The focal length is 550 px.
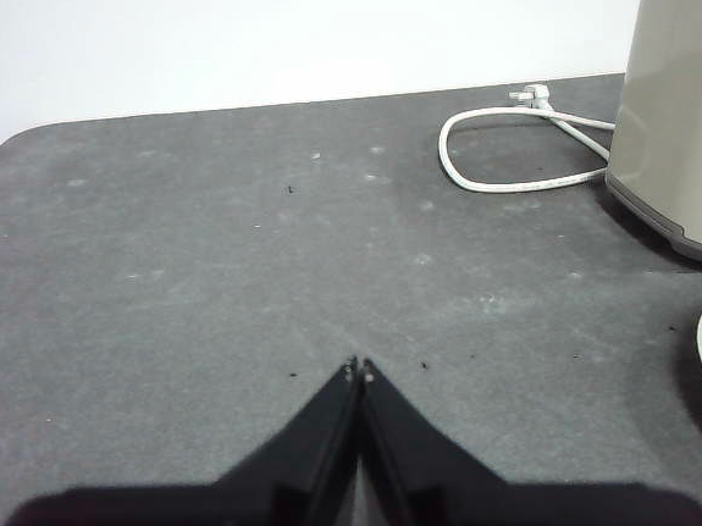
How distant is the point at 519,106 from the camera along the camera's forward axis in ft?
2.158

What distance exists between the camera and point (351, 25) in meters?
0.708

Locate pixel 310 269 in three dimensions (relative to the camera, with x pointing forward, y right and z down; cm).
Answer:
(39.8, -2.9, 0.4)

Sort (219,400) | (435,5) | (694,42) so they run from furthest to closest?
(435,5)
(694,42)
(219,400)

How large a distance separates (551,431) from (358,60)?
58.9cm

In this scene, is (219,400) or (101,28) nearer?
(219,400)

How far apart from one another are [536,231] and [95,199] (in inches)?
15.47

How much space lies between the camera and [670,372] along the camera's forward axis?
291 mm

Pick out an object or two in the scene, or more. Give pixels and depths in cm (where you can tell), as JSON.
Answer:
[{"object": "toaster", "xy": [691, 117], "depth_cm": 33.3}, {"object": "white cord", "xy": [498, 188]}]

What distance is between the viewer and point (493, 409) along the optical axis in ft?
0.912

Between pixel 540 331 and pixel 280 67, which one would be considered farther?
pixel 280 67

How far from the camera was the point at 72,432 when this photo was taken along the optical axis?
0.284 metres

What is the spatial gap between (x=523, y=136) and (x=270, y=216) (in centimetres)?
29.4

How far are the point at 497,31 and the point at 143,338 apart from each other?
0.617m

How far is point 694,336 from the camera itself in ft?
1.029

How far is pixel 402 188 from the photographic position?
0.502 metres

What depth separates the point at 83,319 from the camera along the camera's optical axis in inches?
14.35

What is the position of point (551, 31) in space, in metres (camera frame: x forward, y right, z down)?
(0.742, 0.268, -0.310)
